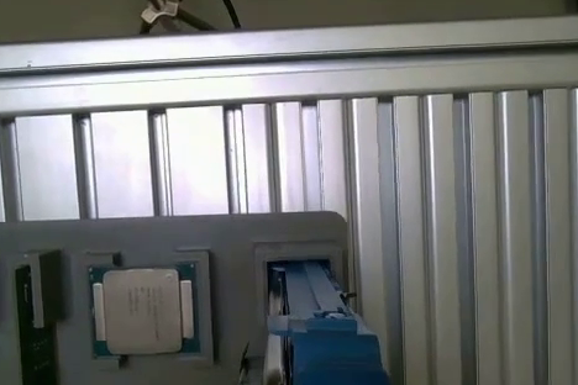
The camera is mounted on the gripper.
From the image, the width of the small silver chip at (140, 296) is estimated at four centimetres.
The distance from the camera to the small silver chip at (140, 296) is twenty-three centimetres.
